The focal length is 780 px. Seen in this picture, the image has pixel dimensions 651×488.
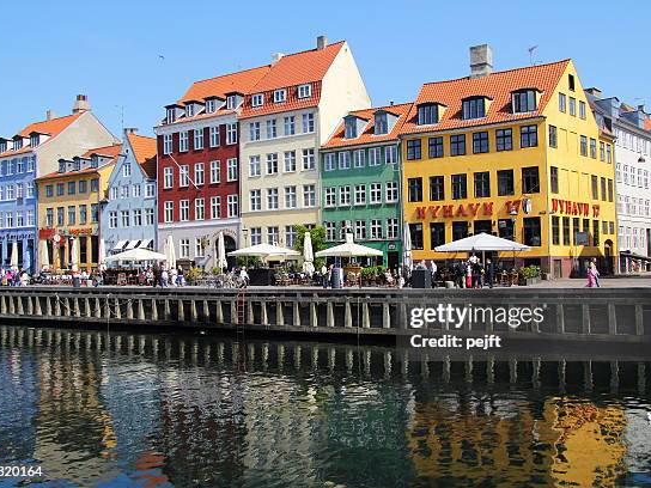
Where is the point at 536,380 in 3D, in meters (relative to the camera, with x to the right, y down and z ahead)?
(7.20, 4.67, 26.53)

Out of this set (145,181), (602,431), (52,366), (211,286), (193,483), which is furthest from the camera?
(145,181)

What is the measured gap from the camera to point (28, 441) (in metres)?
19.8

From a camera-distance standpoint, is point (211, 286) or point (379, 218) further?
point (379, 218)

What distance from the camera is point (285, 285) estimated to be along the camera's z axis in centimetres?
4917

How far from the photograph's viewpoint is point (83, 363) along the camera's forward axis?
112 feet

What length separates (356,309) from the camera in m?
37.7

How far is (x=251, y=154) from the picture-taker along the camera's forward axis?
2630 inches

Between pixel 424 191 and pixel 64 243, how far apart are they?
40.9m

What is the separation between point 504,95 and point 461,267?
2061 cm

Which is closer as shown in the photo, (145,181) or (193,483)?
(193,483)

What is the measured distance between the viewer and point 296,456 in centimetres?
1802

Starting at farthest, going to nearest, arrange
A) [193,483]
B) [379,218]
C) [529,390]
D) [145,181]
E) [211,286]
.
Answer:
[145,181] > [379,218] > [211,286] > [529,390] > [193,483]

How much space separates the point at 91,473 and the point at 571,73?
48838 millimetres

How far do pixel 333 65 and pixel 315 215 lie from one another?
1281cm

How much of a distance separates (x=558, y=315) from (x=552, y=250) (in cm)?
2036

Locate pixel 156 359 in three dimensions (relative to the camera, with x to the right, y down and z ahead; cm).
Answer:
(-753, 513, 3470)

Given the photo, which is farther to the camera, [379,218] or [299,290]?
[379,218]

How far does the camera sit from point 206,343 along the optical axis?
39757mm

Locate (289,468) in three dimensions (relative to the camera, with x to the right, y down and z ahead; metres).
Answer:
(-0.80, 4.90, 17.05)

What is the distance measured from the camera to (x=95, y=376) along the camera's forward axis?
3048 cm

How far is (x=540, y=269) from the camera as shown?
4932 centimetres

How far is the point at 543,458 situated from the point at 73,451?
1108 centimetres
